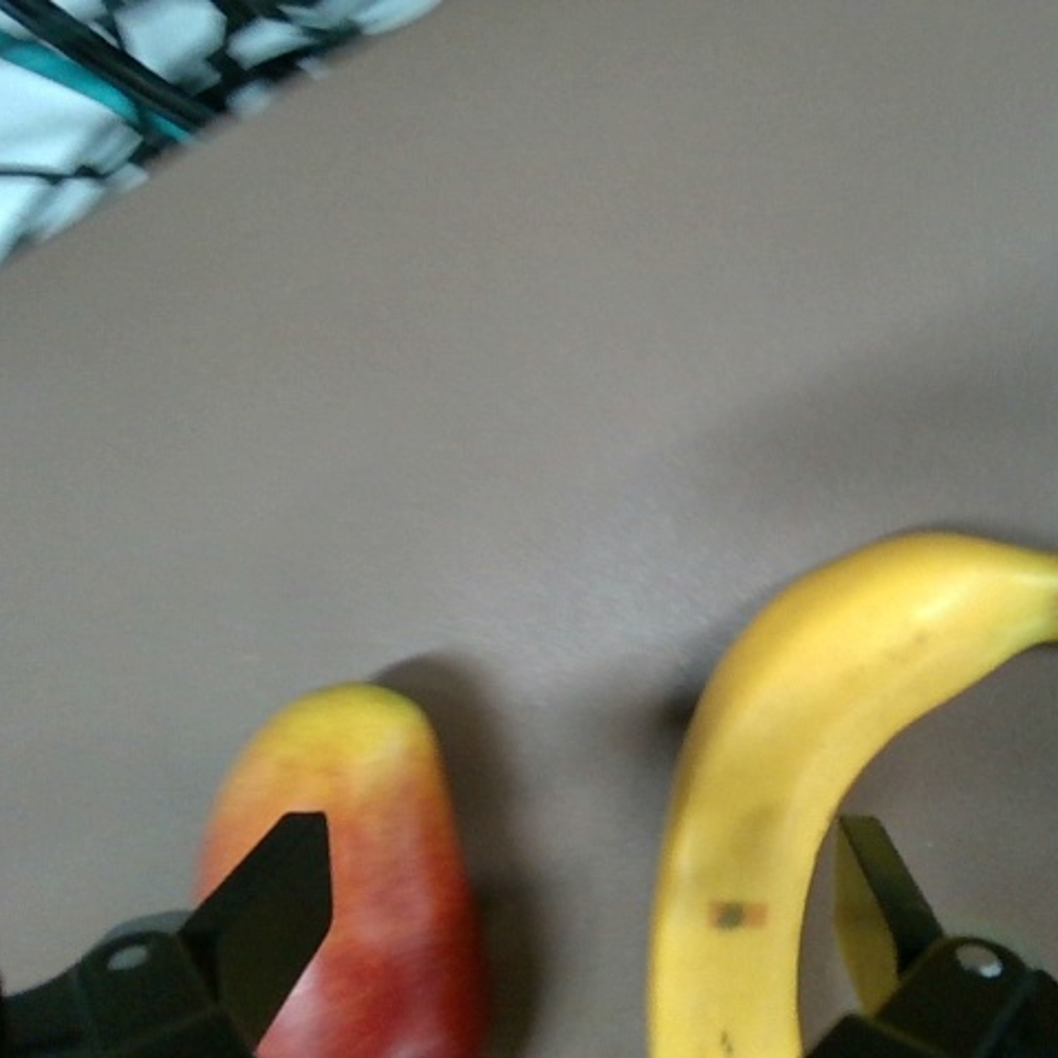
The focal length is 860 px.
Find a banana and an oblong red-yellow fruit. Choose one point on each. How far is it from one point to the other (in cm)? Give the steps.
Banana: pixel (895, 627), depth: about 17.0 cm
Oblong red-yellow fruit: pixel (391, 986), depth: about 18.0 cm
Gap in the image plane: about 12.9 cm
Depth gap = 18.0 - 17.0 = 1.0 cm
Distance = sqrt(gap in the image plane^2 + depth gap^2) = sqrt(12.9^2 + 1.0^2) = 12.9 cm
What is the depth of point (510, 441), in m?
0.225
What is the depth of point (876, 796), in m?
0.203
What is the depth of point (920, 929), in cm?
11.6
